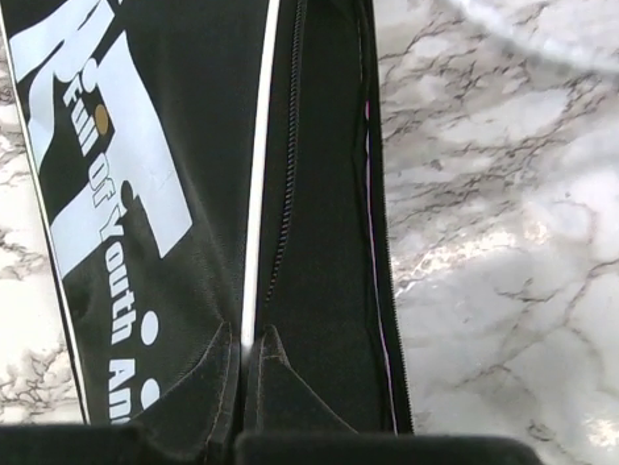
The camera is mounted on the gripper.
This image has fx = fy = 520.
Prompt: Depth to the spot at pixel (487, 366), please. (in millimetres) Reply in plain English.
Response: The camera sees the spot at pixel (487, 366) at a depth of 272 mm.

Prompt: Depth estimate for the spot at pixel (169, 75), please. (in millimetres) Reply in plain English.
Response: The estimated depth of the spot at pixel (169, 75) from the camera is 186 mm.

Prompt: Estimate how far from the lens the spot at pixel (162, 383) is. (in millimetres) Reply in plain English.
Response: The spot at pixel (162, 383) is at a depth of 175 mm.

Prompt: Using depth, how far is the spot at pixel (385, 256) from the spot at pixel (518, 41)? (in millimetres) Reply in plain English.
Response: The spot at pixel (385, 256) and the spot at pixel (518, 41) are 149 mm apart.

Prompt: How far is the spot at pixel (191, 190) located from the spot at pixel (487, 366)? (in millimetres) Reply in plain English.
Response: Between the spot at pixel (191, 190) and the spot at pixel (487, 366), the distance is 187 mm.

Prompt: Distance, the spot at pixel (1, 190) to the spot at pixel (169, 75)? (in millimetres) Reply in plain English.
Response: distance from the spot at pixel (1, 190) to the spot at pixel (169, 75) is roughly 171 mm

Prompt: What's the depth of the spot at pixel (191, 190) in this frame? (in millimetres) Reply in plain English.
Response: Along the camera's viewing axis, the spot at pixel (191, 190) is 172 mm out.

